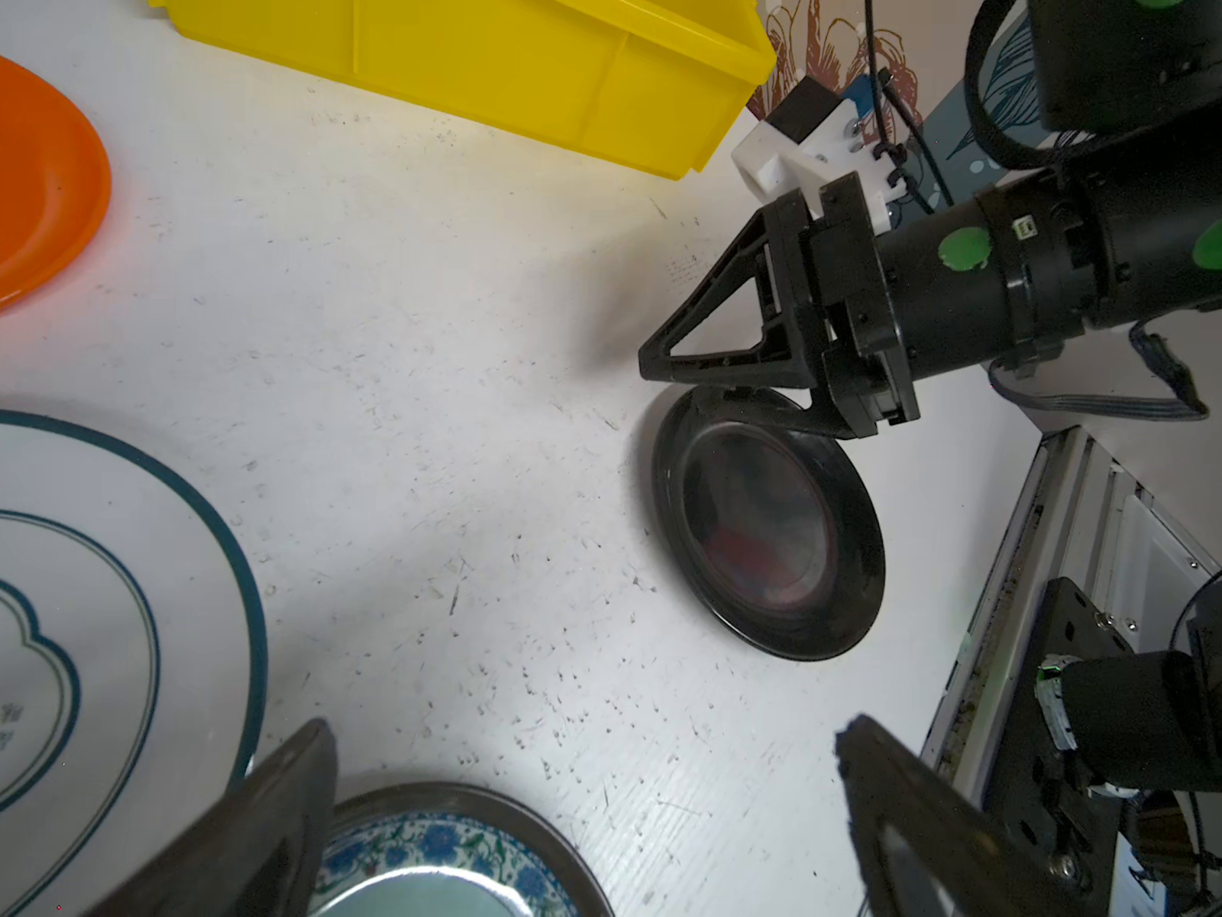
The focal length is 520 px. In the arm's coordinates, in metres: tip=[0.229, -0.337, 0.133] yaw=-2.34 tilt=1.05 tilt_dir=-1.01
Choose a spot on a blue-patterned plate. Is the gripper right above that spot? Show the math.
Blue-patterned plate: pixel (429, 848)
Going straight down, the gripper lands at: (461, 758)
Offset right in the image: about -0.008 m
Offset up in the image: about -0.025 m
Image right, in the arm's axes = (cos(yaw), sin(yaw)) = (cos(-2.34), sin(-2.34)) = (-0.696, -0.718)
Image up, in the arm's axes = (-sin(yaw), cos(yaw)) = (0.718, -0.696)
Move = offset right * image right + offset up * image up = -0.008 * (-0.696, -0.718) + (-0.025) * (0.718, -0.696) = (-0.012, 0.023) m
Target = tip + move = (0.229, -0.337) + (-0.012, 0.023) = (0.217, -0.314) m
Length of the move = sqrt((-0.012)^2 + 0.023^2) = 0.026 m
Lined up (within 0.02 m)? 0.026 >= 0.02, so no
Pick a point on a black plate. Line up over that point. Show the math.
Black plate: pixel (765, 510)
Going straight down, the gripper lands at: (461, 758)
Offset right in the image: about 0.160 m
Offset up in the image: about 0.118 m
Image right, in the arm's axes = (cos(yaw), sin(yaw)) = (cos(-2.34), sin(-2.34)) = (-0.696, -0.718)
Image up, in the arm's axes = (-sin(yaw), cos(yaw)) = (0.718, -0.696)
Move = offset right * image right + offset up * image up = 0.160 * (-0.696, -0.718) + 0.118 * (0.718, -0.696) = (-0.027, -0.197) m
Target = tip + move = (0.229, -0.337) + (-0.027, -0.197) = (0.202, -0.534) m
Length of the move = sqrt((-0.027)^2 + (-0.197)^2) = 0.199 m
Lined up before moving (within 0.02 m)? 0.199 >= 0.02, so no
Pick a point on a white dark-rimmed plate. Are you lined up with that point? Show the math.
White dark-rimmed plate: pixel (63, 657)
Going straight down, the gripper lands at: (461, 758)
Offset right in the image: about -0.127 m
Offset up in the image: about 0.025 m
Image right, in the arm's axes = (cos(yaw), sin(yaw)) = (cos(-2.34), sin(-2.34)) = (-0.696, -0.718)
Image up, in the arm's axes = (-sin(yaw), cos(yaw)) = (0.718, -0.696)
Move = offset right * image right + offset up * image up = -0.127 * (-0.696, -0.718) + 0.025 * (0.718, -0.696) = (0.106, 0.074) m
Target = tip + move = (0.229, -0.337) + (0.106, 0.074) = (0.335, -0.263) m
Length of the move = sqrt(0.106^2 + 0.074^2) = 0.129 m
Lined up (within 0.02 m)? 0.129 >= 0.02, so no
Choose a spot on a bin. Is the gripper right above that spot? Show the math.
Bin: pixel (627, 81)
Going straight down, the gripper lands at: (461, 758)
Offset right in the image: about 0.052 m
Offset up in the image: about 0.356 m
Image right, in the arm's axes = (cos(yaw), sin(yaw)) = (cos(-2.34), sin(-2.34)) = (-0.696, -0.718)
Image up, in the arm's axes = (-sin(yaw), cos(yaw)) = (0.718, -0.696)
Move = offset right * image right + offset up * image up = 0.052 * (-0.696, -0.718) + 0.356 * (0.718, -0.696) = (0.219, -0.285) m
Target = tip + move = (0.229, -0.337) + (0.219, -0.285) = (0.448, -0.622) m
Length of the move = sqrt(0.219^2 + (-0.285)^2) = 0.359 m
Lined up (within 0.02 m)? 0.359 >= 0.02, so no
